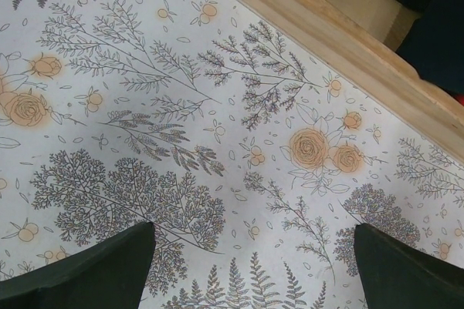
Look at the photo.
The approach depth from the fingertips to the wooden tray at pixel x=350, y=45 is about 8 inches.
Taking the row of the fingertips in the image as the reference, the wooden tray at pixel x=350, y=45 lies above it.
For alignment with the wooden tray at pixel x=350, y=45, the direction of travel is right.
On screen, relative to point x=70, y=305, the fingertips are higher.
